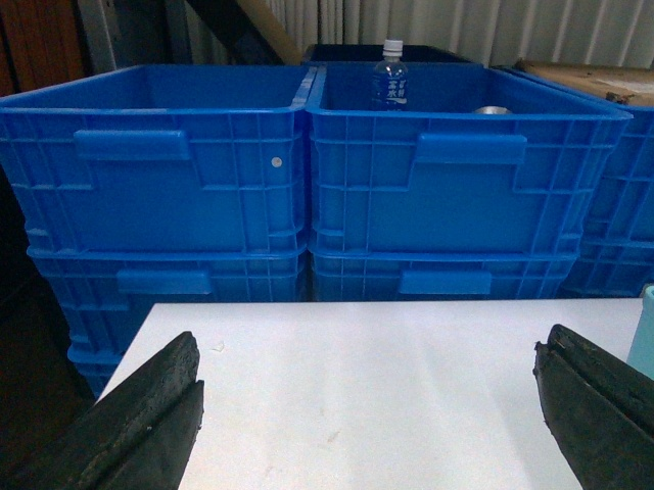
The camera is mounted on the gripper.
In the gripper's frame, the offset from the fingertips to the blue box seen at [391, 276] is 58 mm right, 195 mm down and 324 mm forward.
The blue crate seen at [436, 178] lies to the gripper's right.
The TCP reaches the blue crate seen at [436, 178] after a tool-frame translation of 96 mm right, 76 mm down and 325 mm forward.
